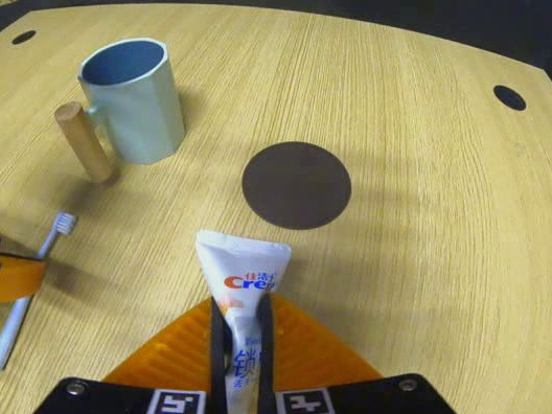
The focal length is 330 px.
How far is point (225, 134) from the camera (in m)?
0.280
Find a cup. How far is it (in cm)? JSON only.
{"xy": [135, 97], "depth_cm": 21.3}
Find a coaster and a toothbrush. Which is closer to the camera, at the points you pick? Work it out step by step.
Coaster: at (297, 183), depth ~ 24.3 cm
Toothbrush: at (9, 337), depth ~ 16.2 cm
Depths: 16.2 < 24.3
Closer to the camera: toothbrush
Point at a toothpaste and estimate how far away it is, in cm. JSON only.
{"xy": [245, 286], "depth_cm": 13.1}
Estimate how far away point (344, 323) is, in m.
0.176
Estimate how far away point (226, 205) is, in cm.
23.5
